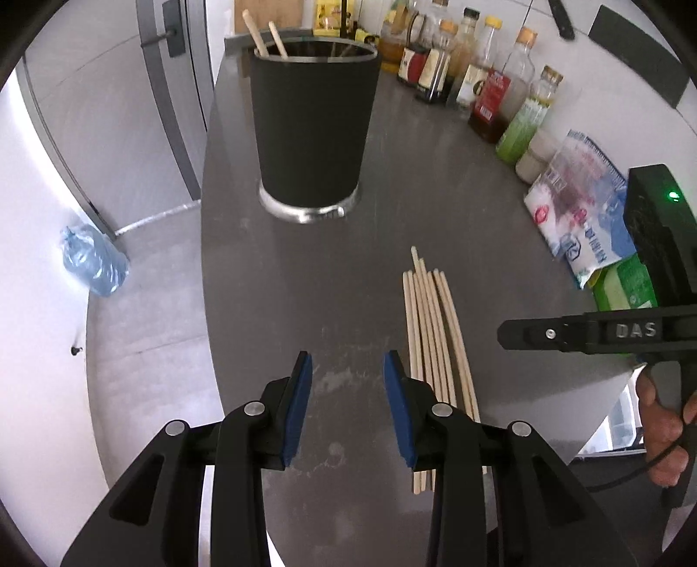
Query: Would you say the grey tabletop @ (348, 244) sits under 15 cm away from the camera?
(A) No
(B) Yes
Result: (A)
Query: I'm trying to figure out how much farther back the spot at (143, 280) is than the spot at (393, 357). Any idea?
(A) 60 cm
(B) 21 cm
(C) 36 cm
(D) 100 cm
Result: (D)
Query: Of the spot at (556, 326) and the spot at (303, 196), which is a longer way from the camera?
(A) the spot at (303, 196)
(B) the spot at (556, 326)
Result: (A)
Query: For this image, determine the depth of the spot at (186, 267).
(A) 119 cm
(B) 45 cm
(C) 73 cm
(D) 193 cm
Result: (A)
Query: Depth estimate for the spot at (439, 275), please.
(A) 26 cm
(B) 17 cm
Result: (A)
